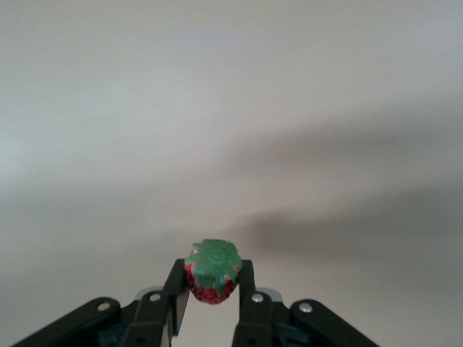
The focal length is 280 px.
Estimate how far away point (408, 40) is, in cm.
18.0
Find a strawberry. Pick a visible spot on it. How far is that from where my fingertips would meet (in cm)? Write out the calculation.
Where the fingertips would meet: at (214, 276), depth ≈ 16.4 cm
Strawberry: at (213, 264), depth ≈ 14.0 cm
Forward = object depth − fingertip depth = 14.0 − 16.4 = -2.4 cm
Right of the fingertips ≈ 0.1 cm
Down from the fingertips ≈ -1.5 cm
Distance = √(forward² + right² + down²) = √((-2.4)² + 0.1² + (-1.5)²) = 2.8 cm
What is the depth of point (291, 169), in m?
0.207
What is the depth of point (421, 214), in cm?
20.1
